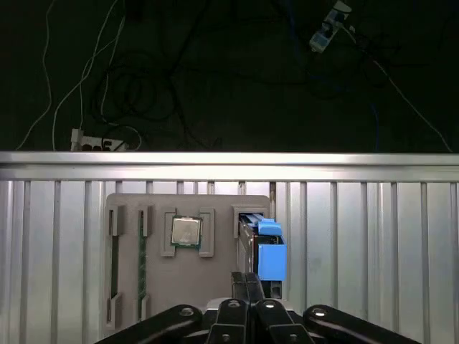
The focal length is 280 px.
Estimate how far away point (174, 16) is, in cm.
121.2
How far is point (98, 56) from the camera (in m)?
1.22
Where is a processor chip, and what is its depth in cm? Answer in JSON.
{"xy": [185, 226], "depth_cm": 34.4}
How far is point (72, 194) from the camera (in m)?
0.36
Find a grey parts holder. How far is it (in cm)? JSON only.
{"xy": [153, 275], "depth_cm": 35.4}
